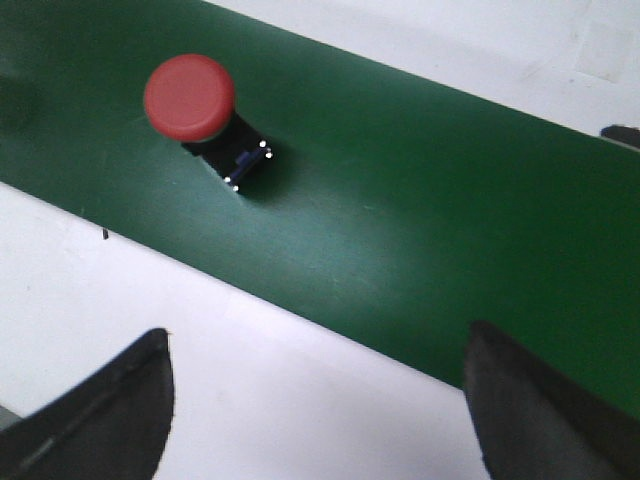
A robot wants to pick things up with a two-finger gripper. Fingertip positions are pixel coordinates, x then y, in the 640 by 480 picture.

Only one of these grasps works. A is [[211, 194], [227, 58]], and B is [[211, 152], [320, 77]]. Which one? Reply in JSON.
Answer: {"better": "A", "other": "finger_hits_object"}

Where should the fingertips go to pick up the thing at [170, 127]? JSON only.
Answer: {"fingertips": [[157, 164], [262, 84]]}

